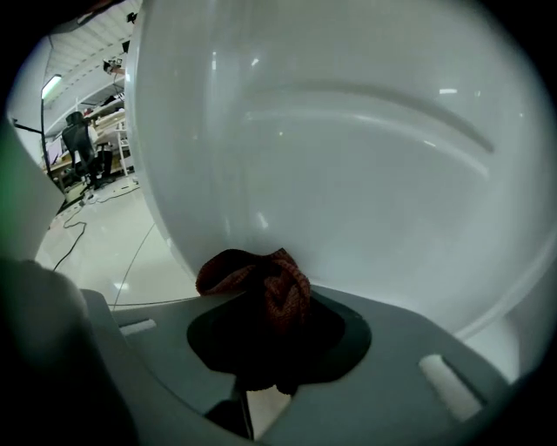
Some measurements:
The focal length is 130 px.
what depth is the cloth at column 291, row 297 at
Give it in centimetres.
8.2cm
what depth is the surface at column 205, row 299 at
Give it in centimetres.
6.9cm
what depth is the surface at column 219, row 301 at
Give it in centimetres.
6.7cm
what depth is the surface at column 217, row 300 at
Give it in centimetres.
7.0cm
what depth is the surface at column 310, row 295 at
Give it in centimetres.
7.8cm
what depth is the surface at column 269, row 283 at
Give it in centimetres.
9.0cm
